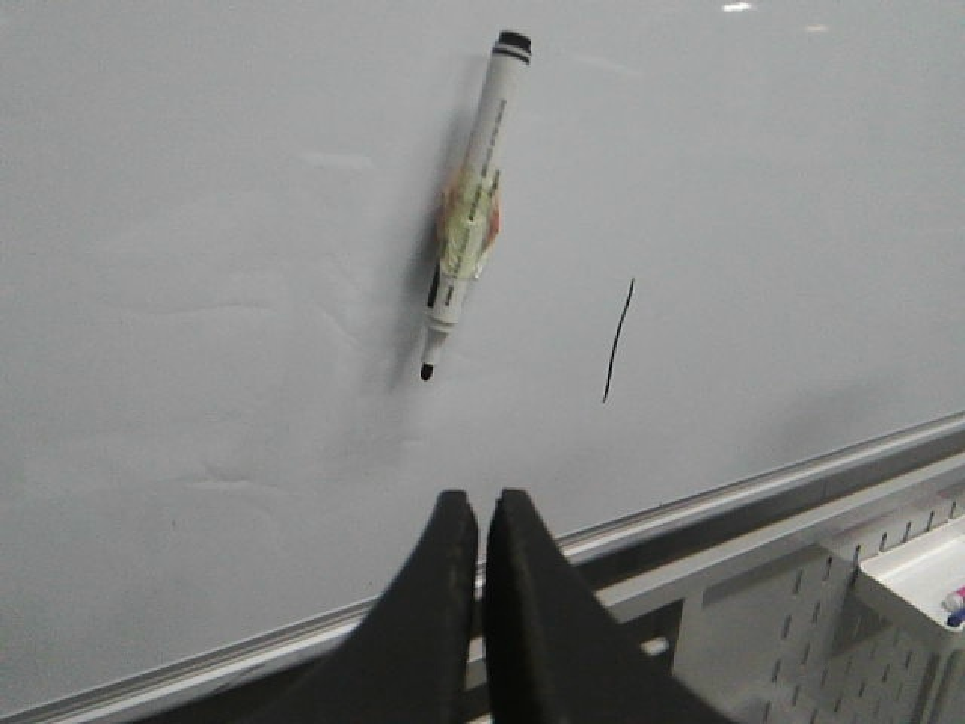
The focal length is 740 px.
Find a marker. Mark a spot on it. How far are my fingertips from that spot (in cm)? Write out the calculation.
Where the fingertips would meet: pixel (480, 543), depth ≈ 11.6 cm
Marker: pixel (468, 227), depth ≈ 29.2 cm
Ahead = object depth - fingertip depth = 29.2 - 11.6 = 17.6 cm
Right of the fingertips ≈ -0.6 cm
Down from the fingertips ≈ -7.4 cm
Total distance = sqrt(ahead^2 + right^2 + down^2) = sqrt(17.6^2 + (-0.6)^2 + (-7.4)^2) = 19.1 cm
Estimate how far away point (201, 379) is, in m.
0.268
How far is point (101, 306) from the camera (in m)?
0.243
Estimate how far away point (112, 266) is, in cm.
24.2
